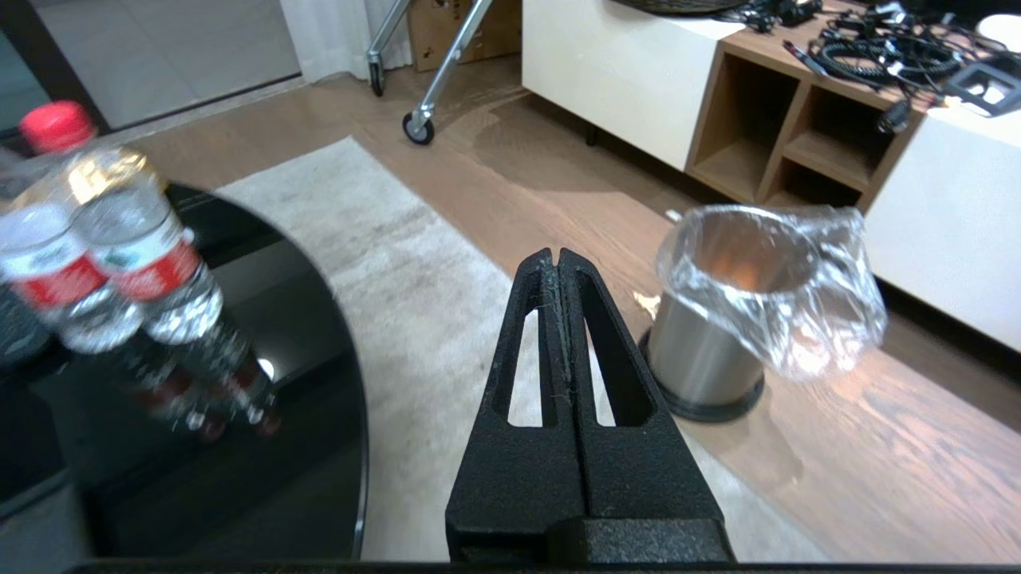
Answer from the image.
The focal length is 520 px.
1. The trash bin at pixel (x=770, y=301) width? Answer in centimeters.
Around 33 centimeters.
